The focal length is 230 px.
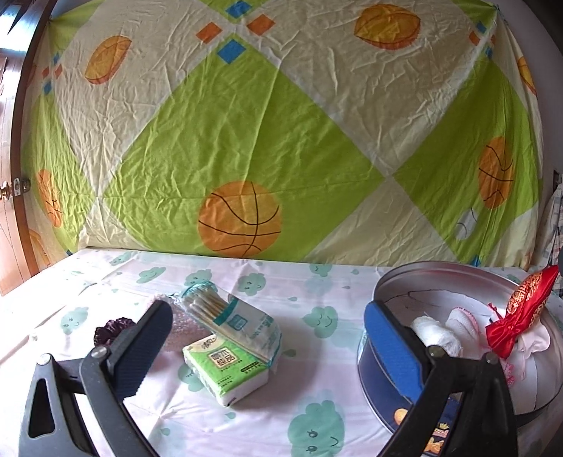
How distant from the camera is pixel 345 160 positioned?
1.131 feet

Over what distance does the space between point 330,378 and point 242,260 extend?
28.0cm

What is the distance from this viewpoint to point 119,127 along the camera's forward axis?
1.093 ft

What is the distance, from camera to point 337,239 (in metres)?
0.411

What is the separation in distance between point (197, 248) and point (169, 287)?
10.7 centimetres

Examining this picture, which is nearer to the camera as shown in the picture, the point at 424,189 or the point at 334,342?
the point at 334,342

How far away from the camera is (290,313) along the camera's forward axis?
0.286 meters

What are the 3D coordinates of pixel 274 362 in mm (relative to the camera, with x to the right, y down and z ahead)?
(-5, 121, 184)

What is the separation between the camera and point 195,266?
405 mm

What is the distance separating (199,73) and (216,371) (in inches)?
16.26

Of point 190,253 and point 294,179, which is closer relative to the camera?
point 294,179

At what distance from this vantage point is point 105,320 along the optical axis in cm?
22.4

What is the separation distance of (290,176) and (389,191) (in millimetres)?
175

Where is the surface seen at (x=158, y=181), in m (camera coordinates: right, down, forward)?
(-0.219, -0.086, 0.366)

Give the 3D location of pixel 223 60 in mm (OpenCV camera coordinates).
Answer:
(-89, -278, 297)

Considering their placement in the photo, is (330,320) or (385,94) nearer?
(330,320)

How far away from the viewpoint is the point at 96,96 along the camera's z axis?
0.310 meters

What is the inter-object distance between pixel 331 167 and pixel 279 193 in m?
0.093

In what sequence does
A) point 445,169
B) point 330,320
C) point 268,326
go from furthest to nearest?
1. point 445,169
2. point 330,320
3. point 268,326

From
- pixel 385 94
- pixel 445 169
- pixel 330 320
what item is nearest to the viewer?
pixel 330 320

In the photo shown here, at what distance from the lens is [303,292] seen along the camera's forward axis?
33.8 centimetres

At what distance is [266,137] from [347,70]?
0.176 metres

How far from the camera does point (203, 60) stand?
0.297m
